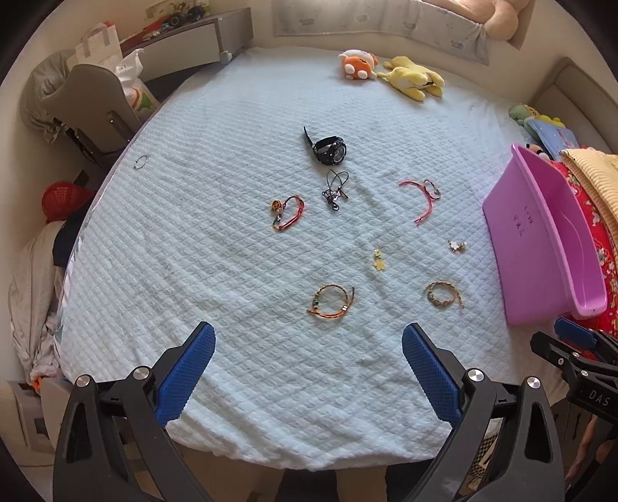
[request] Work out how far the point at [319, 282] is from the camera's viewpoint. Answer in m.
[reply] Roughly 0.367 m
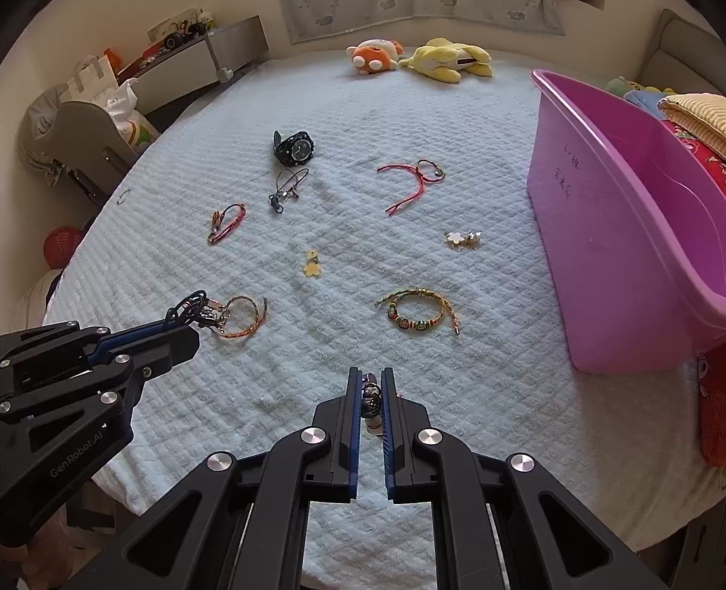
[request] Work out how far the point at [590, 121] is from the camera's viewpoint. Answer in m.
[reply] Roughly 0.162 m
